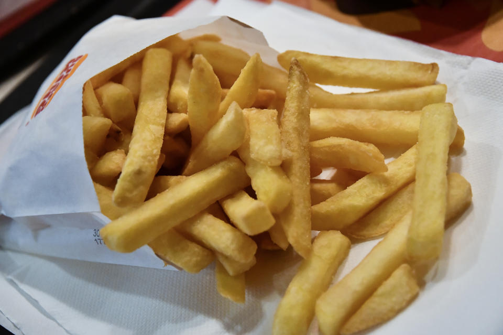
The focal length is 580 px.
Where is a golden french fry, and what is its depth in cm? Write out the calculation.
Pixel: (297, 161)
Opposite edges: (294, 61), (304, 257)
Size in pixels = sqrt((304 - 294)^2 + (257 - 61)^2) = 196 px
Actual size: about 7.2 cm
Depth = focal length * actual size / size in pixels = 580 * 7.2 / 196 = 21.3 cm
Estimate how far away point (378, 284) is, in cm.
20.0
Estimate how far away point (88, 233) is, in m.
0.242
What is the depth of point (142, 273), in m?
0.246
